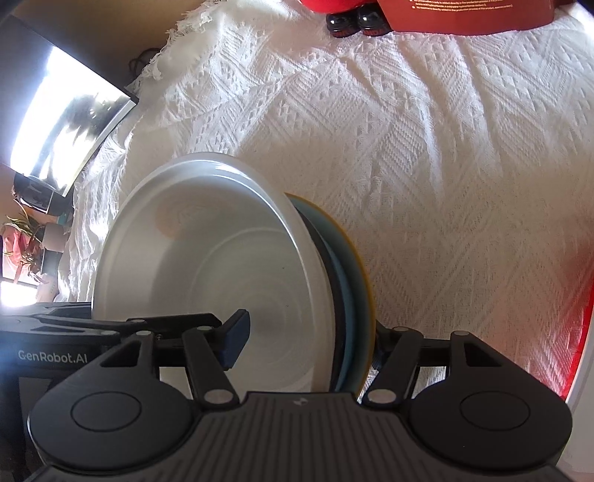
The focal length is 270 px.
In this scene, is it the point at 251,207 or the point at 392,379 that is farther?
the point at 251,207

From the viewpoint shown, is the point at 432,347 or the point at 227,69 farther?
the point at 227,69

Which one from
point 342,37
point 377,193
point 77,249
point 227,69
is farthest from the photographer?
point 77,249

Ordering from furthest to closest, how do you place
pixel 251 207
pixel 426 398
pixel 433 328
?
pixel 433 328 > pixel 251 207 > pixel 426 398

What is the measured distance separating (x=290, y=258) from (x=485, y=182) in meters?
0.14

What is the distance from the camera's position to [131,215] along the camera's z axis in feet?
0.41

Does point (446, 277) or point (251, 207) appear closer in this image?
point (251, 207)

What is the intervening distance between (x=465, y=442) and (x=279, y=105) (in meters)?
0.31

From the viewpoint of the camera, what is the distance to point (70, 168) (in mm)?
582

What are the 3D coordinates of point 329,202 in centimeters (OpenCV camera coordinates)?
(2.4, -3.9, 21.3)

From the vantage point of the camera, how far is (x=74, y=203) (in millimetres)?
713

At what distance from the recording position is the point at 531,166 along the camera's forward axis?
0.13 metres

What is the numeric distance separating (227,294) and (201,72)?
0.35 metres

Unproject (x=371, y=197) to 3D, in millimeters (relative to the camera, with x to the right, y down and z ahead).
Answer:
(53, -40, 194)

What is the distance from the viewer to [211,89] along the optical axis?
0.33 meters

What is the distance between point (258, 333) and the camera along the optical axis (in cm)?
14.6

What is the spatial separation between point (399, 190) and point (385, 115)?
0.07 m

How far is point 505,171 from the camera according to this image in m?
0.14

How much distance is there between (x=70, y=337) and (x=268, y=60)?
33.2 cm

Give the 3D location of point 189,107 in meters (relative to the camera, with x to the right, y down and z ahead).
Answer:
(-0.161, -0.214, 0.347)

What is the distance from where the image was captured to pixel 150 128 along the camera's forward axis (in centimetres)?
37.3

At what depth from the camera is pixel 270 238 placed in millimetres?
142

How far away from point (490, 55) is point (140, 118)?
498mm
